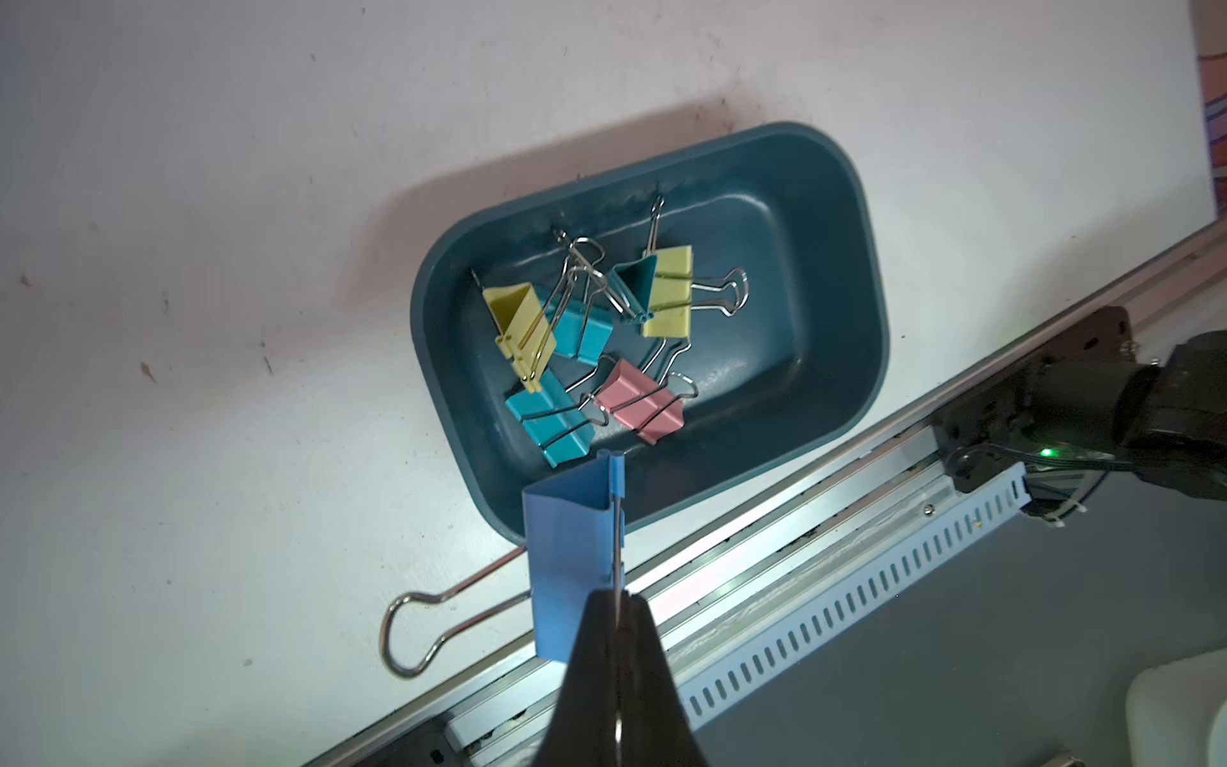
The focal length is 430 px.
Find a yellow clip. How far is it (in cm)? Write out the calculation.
Pixel: (513, 302)
Opposite edges: (506, 286), (541, 384)
Apparent size = √((541 - 506)² + (384 - 286)²) = 104 px
Real size ≈ 5.3 cm
Depth = focal length · real size / apparent size = 430 · 5.3 / 104 = 21.9 cm
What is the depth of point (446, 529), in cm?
27.1
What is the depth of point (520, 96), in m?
0.252
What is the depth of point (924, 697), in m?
0.366
